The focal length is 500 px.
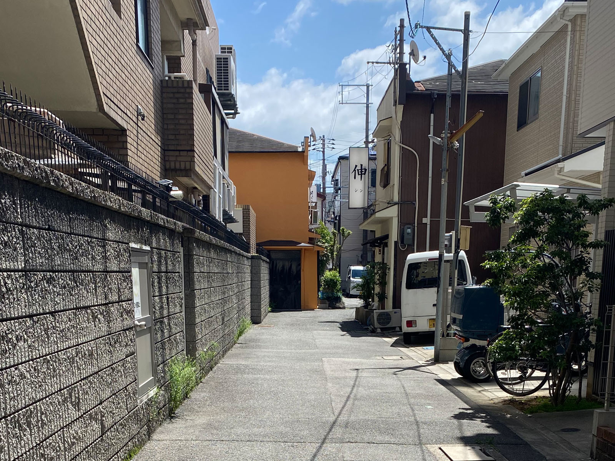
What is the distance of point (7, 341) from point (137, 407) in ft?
7.60

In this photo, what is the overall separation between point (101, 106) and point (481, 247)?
566 inches

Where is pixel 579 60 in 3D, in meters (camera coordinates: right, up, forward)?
(6.36, 3.96, 11.59)

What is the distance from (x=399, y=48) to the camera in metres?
18.4

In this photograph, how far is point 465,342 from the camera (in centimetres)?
888

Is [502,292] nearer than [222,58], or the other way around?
[502,292]

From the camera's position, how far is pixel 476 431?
18.9ft

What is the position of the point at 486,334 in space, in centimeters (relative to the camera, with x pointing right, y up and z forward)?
(307, -179, 851)

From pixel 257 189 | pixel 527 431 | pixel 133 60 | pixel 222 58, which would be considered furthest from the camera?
pixel 257 189

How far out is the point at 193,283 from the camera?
732cm

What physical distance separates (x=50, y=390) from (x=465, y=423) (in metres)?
4.86

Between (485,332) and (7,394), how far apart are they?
7.53 metres

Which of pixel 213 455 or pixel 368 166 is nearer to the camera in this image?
pixel 213 455

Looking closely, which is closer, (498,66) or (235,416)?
(235,416)

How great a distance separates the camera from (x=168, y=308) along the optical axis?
603cm

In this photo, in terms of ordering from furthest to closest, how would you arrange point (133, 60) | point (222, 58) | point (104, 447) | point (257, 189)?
1. point (257, 189)
2. point (222, 58)
3. point (133, 60)
4. point (104, 447)

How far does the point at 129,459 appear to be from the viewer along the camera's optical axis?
4375mm

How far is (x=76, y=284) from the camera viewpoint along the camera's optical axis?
137 inches

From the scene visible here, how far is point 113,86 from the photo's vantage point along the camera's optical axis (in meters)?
6.88

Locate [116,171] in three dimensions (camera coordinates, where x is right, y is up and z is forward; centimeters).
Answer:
(-177, 55, 459)

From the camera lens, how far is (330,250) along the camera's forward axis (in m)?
36.1

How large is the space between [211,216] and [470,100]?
11.5 metres

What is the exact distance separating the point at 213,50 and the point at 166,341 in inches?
604
